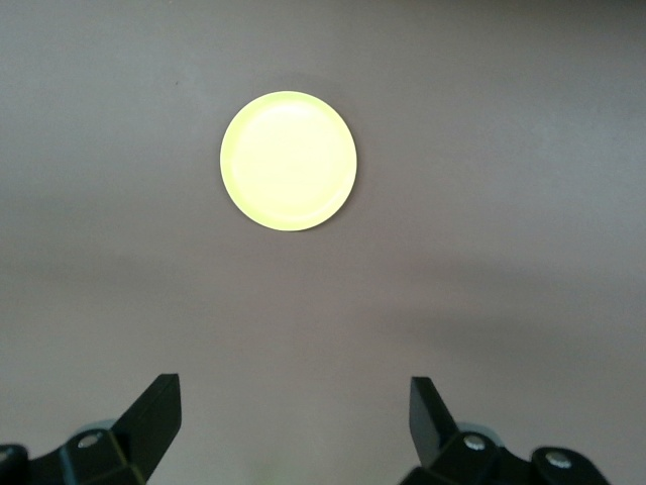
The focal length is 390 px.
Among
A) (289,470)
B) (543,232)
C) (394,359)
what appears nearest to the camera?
(543,232)

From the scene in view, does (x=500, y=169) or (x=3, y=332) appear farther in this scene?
(x=3, y=332)

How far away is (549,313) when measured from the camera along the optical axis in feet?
1.851

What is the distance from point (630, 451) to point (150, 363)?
759mm

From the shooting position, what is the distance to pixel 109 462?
0.098 metres

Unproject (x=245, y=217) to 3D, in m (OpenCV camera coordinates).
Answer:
(-0.115, -0.038, 0.562)

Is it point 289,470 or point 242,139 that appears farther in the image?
point 289,470

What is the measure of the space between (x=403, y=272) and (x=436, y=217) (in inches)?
3.57

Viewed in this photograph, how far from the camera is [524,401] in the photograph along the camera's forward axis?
593 millimetres

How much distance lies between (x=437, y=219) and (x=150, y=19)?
18.59 inches

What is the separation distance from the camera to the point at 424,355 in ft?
1.927

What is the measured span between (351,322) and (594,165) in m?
0.398

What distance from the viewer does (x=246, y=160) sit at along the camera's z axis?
21.34 inches

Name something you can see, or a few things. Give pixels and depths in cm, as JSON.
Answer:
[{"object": "yellow plate", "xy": [289, 159], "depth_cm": 53.9}]

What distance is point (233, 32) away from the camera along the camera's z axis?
51.3 cm

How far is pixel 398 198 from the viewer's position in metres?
0.545

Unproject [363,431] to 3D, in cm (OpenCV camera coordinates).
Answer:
(6.1, 29.9, 61.9)

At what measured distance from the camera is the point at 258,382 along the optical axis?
613 mm
